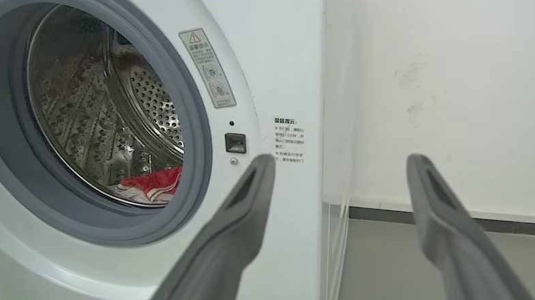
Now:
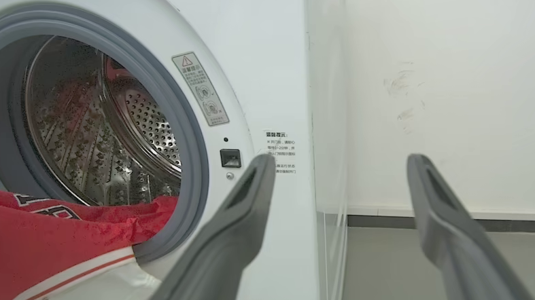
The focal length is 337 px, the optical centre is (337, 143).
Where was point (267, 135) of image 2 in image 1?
[275, 121]
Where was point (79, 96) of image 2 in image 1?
[83, 70]
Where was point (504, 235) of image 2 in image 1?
[506, 236]
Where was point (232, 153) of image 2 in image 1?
[237, 137]
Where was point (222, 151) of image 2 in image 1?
[227, 135]
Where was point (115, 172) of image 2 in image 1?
[117, 150]
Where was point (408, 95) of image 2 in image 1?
[419, 88]
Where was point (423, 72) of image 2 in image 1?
[436, 65]
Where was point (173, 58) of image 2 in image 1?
[180, 33]
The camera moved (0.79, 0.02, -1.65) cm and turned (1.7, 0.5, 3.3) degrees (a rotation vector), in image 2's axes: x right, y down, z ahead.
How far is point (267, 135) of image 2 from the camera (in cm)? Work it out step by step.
In image 1: (275, 121)
Lens distortion: small
Corrected for the turn = (275, 121) rotated by (-1.7, -0.5, -3.3) degrees = (271, 135)
Parallax in x = 271 - 267 = 4 px, too small to triangulate
Depth ≈ 34.7 cm
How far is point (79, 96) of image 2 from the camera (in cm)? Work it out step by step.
In image 1: (83, 70)
Lens distortion: small
Corrected for the turn = (83, 70) rotated by (-1.7, -0.5, -3.3) degrees = (76, 95)
Parallax in x = 76 - 79 = -3 px, too small to triangulate
Depth ≈ 70.6 cm
